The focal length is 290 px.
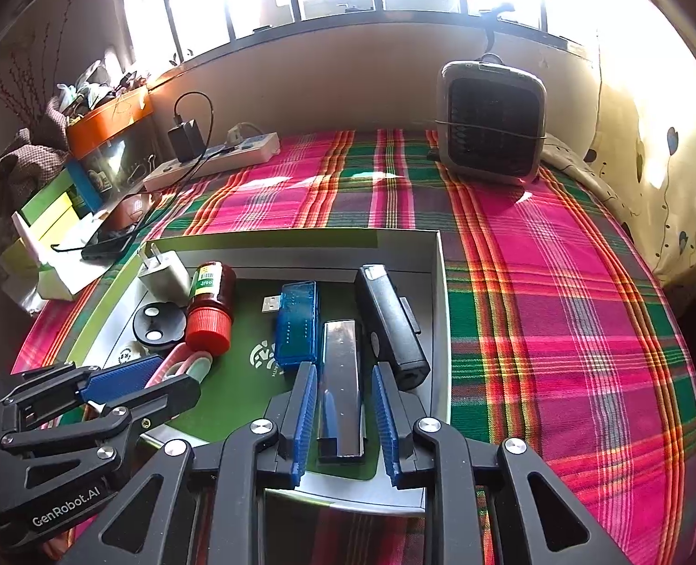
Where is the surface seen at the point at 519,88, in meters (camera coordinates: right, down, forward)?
(0.164, -0.189, 0.189)

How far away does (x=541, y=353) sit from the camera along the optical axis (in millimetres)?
137

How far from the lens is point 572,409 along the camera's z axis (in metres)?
0.109

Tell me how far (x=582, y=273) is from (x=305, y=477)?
0.241m

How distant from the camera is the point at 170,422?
0.422 ft

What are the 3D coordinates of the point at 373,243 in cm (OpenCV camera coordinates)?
(1.6, -2.4, 17.6)

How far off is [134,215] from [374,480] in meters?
0.424

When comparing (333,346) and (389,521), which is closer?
(389,521)

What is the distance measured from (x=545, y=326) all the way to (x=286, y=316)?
0.160 meters

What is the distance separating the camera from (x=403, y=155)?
341 mm

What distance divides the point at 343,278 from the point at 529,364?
0.425 feet

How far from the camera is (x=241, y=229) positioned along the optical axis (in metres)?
0.257

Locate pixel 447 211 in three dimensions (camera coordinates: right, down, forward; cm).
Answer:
(8.9, -6.4, 24.1)

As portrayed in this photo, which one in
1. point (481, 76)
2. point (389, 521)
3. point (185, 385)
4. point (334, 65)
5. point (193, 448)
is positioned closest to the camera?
point (193, 448)

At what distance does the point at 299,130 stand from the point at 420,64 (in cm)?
25.0

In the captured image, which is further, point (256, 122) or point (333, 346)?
point (256, 122)

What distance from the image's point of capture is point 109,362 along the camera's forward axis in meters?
0.160

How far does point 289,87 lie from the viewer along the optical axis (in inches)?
16.65

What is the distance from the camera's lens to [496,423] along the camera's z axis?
0.115m

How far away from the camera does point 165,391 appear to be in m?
0.107

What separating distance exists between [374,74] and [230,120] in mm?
296

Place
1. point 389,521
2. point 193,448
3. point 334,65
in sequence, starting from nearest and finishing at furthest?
point 193,448
point 389,521
point 334,65
